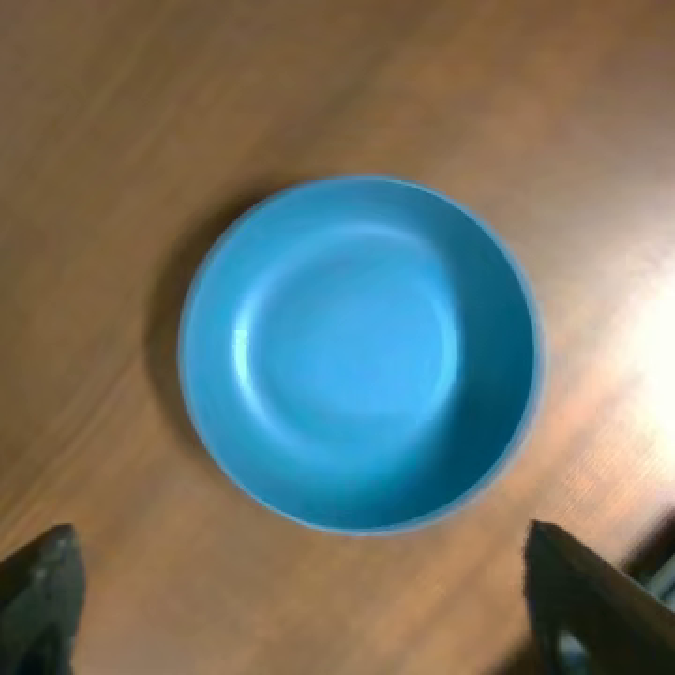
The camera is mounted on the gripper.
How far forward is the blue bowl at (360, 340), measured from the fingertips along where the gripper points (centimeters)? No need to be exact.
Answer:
28
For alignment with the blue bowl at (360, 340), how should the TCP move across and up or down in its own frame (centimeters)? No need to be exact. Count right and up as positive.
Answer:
(4, -9)
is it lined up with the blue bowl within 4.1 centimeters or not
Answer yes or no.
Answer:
no
